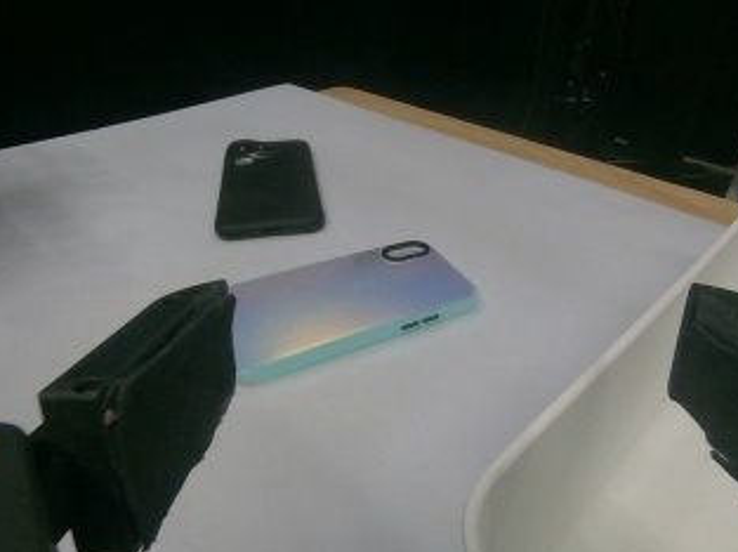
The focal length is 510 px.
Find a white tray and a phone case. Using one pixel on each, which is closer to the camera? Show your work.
White tray: at (604, 489), depth ≈ 20.2 cm
Phone case: at (269, 196), depth ≈ 39.3 cm
Comparison: 20.2 < 39.3
Closer to the camera: white tray
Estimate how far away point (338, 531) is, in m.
0.191
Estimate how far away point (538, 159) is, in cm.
53.1
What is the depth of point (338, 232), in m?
0.369
